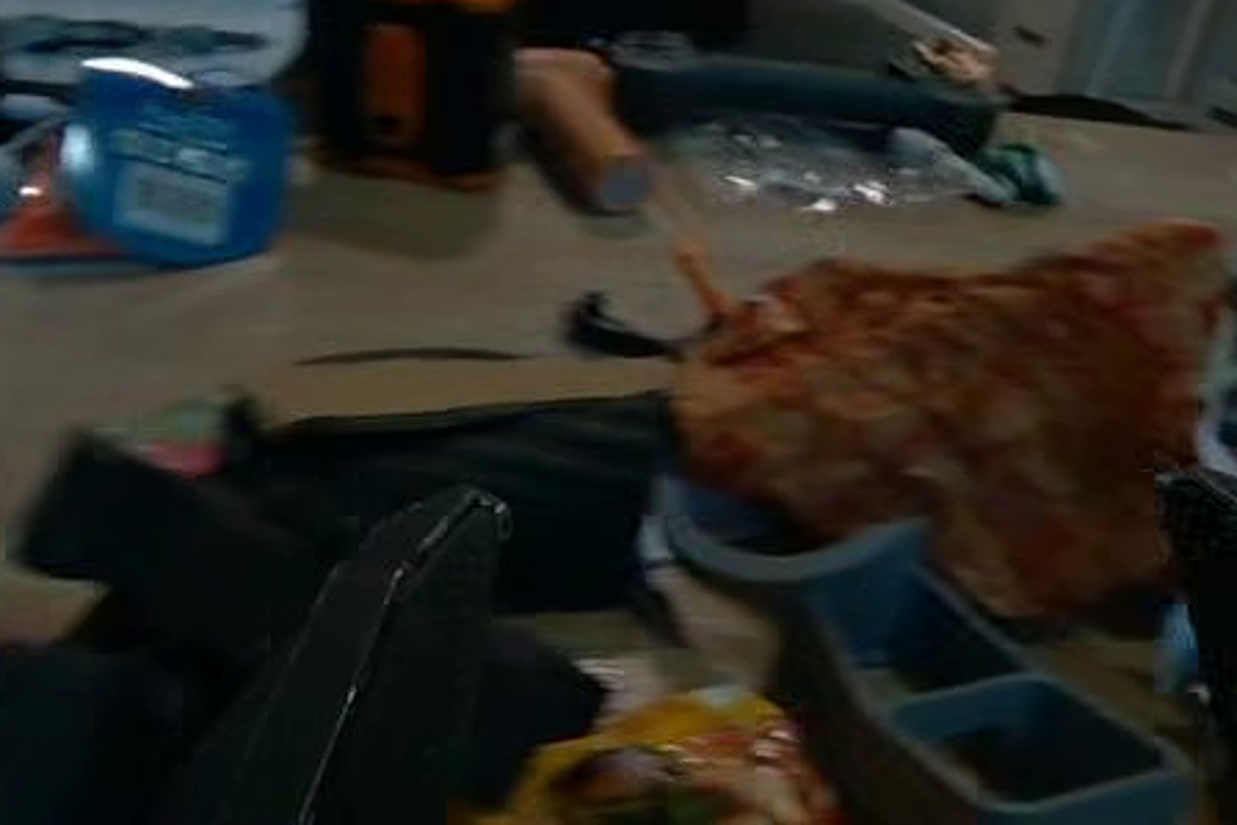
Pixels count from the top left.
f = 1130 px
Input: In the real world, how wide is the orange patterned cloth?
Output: 0.129 metres
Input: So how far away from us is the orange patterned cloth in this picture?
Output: 0.297 metres
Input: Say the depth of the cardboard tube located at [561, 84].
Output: 0.523 metres
